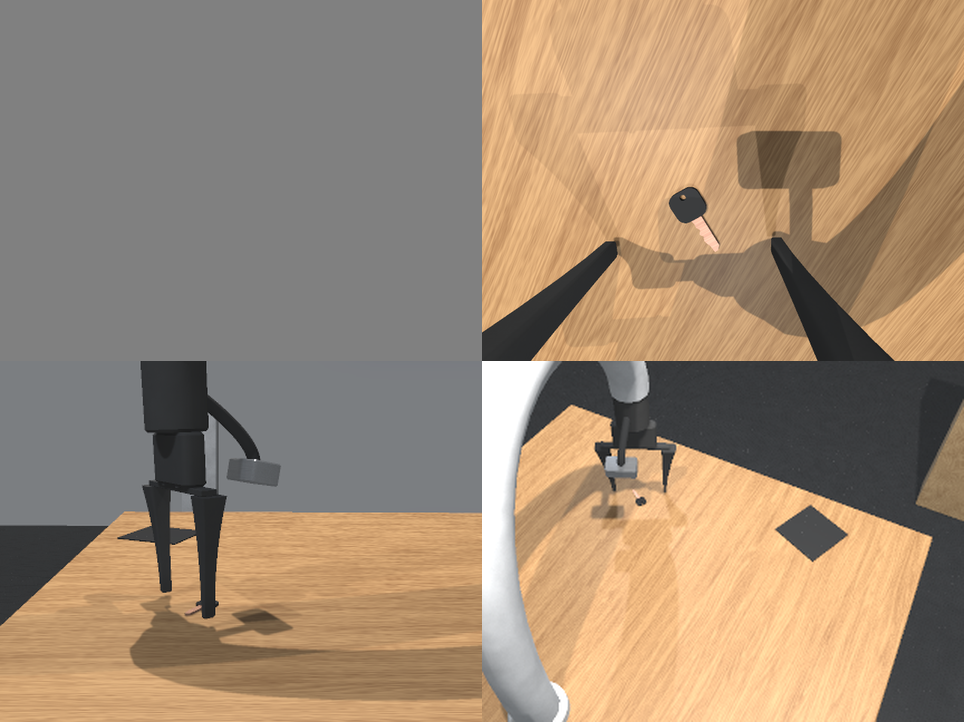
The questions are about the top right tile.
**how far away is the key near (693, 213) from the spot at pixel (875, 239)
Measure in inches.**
5.3 inches

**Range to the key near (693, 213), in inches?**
5.2 inches

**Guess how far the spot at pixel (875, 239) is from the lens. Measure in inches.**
5.8 inches

